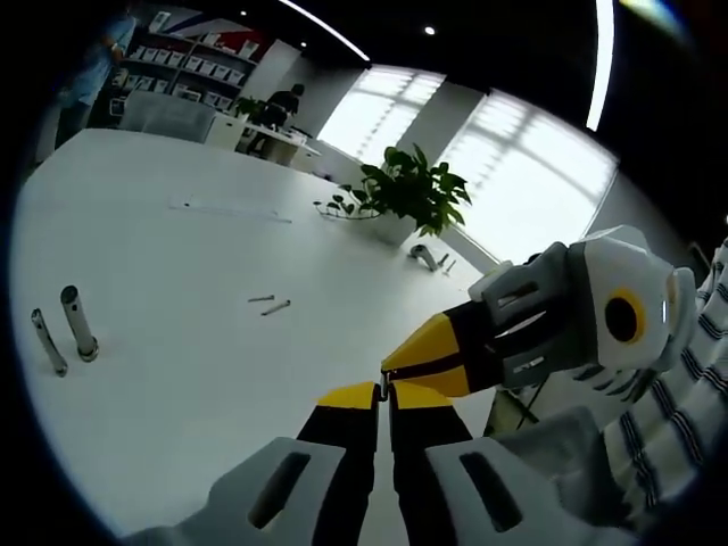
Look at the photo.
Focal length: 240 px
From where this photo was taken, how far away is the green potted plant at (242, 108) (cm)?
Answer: 203.8
